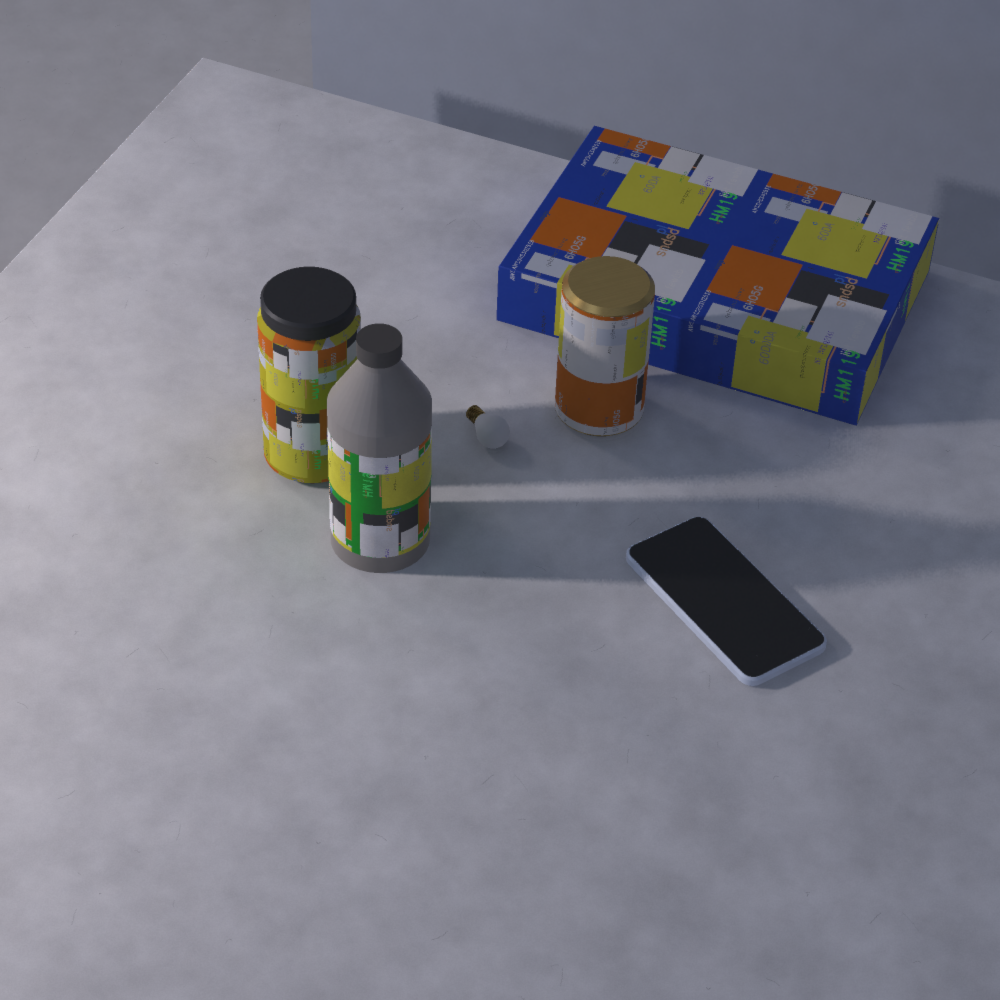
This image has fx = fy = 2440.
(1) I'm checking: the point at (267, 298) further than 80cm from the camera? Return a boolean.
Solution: true
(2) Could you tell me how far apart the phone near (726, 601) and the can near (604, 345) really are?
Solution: roughly 20cm
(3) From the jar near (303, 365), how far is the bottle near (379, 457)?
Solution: roughly 10cm
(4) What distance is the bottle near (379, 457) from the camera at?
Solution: roughly 160cm
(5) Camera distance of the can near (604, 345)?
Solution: roughly 172cm
